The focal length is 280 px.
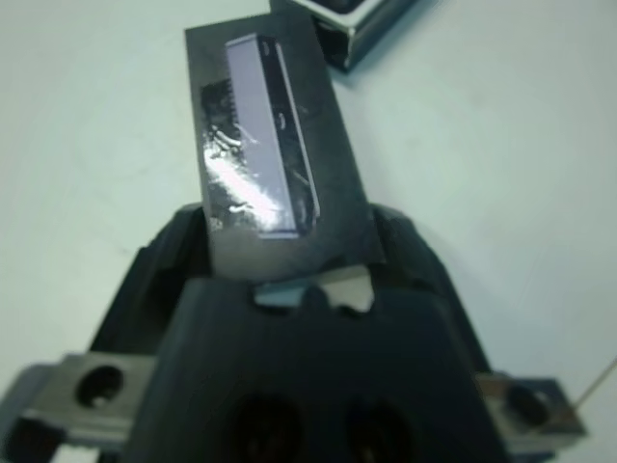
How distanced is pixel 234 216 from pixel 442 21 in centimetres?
14.3

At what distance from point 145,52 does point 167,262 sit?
0.434 feet

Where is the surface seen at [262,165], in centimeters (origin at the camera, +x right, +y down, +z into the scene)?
(-1.0, -2.3, 9.7)

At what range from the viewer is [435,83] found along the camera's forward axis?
12.9 cm

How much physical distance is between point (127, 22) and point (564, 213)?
231 millimetres

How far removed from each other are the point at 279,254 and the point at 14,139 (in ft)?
0.522

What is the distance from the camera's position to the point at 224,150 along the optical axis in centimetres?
9.9

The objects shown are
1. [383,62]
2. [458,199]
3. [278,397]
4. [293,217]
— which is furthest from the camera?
[383,62]

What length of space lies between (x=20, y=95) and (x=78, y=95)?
0.038 meters

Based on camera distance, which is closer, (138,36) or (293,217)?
(293,217)

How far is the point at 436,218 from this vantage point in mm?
112

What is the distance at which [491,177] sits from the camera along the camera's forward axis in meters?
0.115

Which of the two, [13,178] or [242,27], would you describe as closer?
[242,27]

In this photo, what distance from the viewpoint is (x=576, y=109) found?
12.0cm

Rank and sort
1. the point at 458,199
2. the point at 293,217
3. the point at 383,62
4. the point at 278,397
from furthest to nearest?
1. the point at 383,62
2. the point at 458,199
3. the point at 293,217
4. the point at 278,397

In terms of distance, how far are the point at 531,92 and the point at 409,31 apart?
0.063 meters

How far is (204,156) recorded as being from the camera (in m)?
0.099

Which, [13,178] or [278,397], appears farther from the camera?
[13,178]

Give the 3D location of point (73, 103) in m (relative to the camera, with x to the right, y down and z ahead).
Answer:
(-0.112, -0.067, 0.145)

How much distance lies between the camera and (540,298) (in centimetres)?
10.1

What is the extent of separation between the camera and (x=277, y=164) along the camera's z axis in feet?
0.316

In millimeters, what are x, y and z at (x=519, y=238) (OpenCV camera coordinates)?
(86, 2, 107)

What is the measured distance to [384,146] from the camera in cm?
12.3
